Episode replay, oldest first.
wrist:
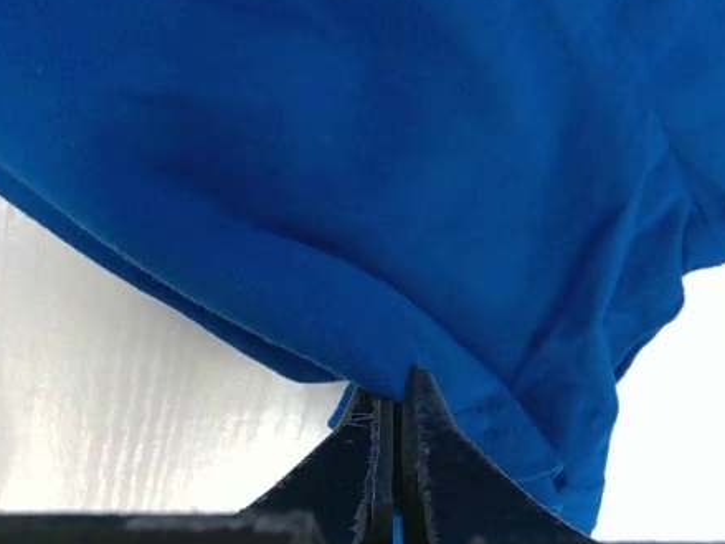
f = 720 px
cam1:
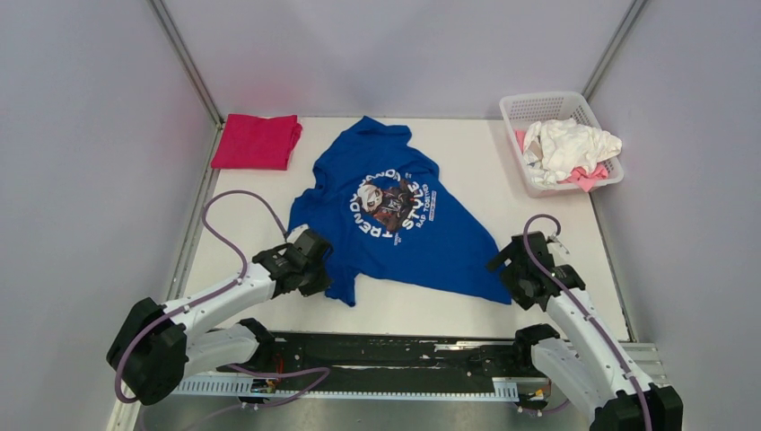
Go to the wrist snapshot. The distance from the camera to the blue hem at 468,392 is 16.8 cm.
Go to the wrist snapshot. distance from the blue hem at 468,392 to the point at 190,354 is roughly 6.4 cm
